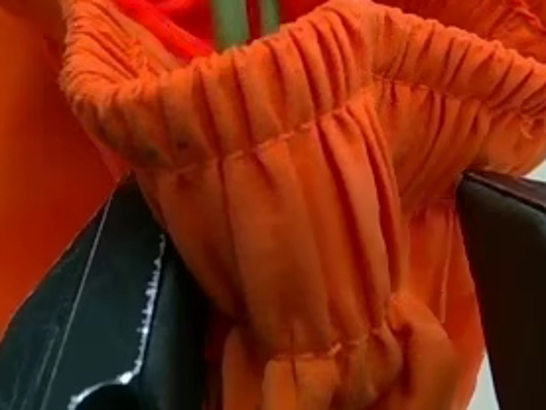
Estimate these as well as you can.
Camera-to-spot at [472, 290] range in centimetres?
10.2 centimeters
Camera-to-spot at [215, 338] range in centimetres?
7.9 centimeters
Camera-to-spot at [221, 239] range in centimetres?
7.1 centimeters
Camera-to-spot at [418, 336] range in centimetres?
8.2 centimeters
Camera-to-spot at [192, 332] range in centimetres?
7.3 centimeters
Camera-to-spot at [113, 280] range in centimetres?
6.7 centimeters
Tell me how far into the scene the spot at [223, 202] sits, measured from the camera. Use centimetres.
7.0 centimeters
